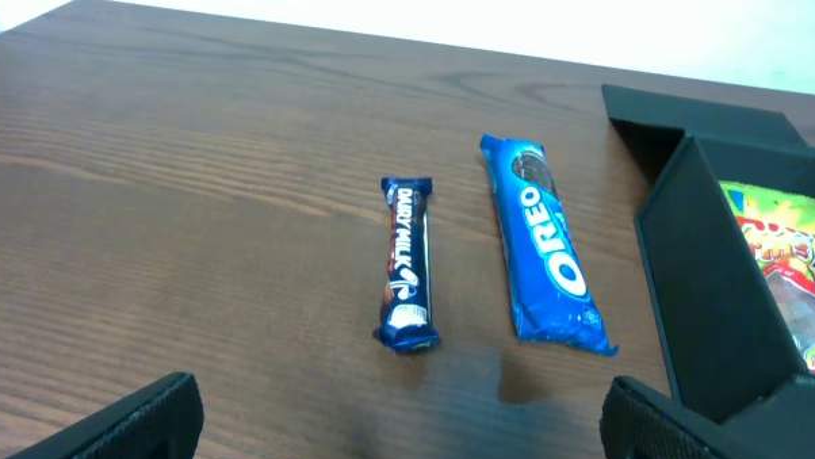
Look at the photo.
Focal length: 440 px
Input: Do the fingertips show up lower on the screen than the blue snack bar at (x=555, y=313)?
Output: yes
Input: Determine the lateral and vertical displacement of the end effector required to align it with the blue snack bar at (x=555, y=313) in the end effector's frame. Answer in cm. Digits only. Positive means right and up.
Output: 8.7, -6.8
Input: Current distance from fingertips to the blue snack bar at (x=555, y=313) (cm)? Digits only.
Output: 16.9
